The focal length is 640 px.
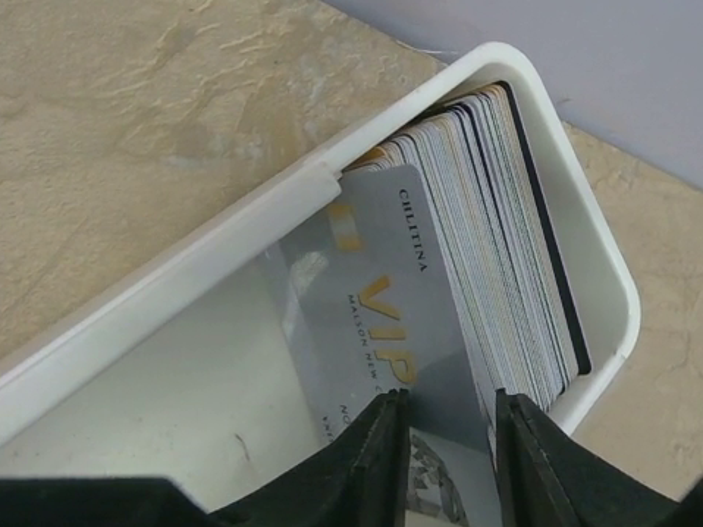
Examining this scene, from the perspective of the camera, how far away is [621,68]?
0.22 m

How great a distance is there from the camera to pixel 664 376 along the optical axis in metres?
0.29

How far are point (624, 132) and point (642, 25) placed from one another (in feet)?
0.28

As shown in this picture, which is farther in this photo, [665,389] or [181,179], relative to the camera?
[665,389]

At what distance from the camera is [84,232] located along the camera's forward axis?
0.549 ft

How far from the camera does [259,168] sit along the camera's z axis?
19.1 cm

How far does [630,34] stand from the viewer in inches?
7.67

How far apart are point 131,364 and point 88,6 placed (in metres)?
0.09

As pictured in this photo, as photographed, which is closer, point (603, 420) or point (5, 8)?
point (5, 8)

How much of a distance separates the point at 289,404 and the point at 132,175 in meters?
0.07

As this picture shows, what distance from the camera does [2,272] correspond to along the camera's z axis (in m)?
0.16

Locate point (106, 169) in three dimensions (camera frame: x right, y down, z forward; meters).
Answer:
(-0.060, -0.023, 0.170)

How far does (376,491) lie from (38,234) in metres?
0.11

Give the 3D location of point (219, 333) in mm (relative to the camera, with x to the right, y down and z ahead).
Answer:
(-34, 19, 177)

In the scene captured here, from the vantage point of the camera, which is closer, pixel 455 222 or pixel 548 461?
pixel 548 461

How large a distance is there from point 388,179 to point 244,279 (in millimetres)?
58

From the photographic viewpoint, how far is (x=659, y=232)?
0.29 m

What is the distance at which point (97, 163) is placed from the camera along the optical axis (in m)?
0.17

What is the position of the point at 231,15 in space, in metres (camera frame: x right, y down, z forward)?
(-0.033, -0.070, 0.187)

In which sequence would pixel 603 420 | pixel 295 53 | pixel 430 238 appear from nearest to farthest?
pixel 430 238, pixel 295 53, pixel 603 420

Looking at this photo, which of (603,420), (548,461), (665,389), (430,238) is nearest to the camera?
(548,461)

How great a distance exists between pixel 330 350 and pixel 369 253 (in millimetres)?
33

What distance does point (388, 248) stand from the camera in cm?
14.9
